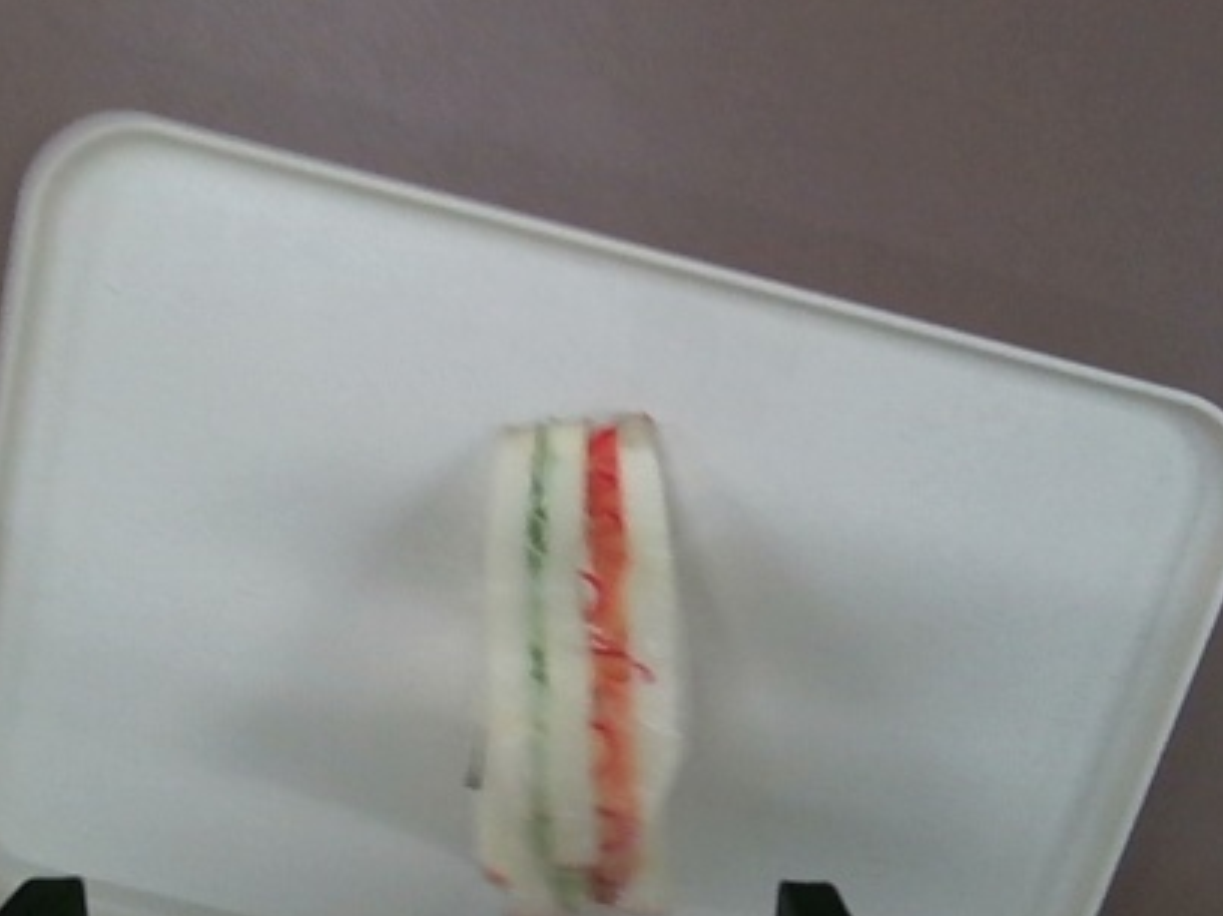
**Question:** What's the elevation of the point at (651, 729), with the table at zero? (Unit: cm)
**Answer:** 3.5

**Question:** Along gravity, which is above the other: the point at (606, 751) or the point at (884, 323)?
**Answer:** point at (606, 751)

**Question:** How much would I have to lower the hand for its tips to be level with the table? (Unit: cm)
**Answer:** 20.8

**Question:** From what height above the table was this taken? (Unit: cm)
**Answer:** 35.7

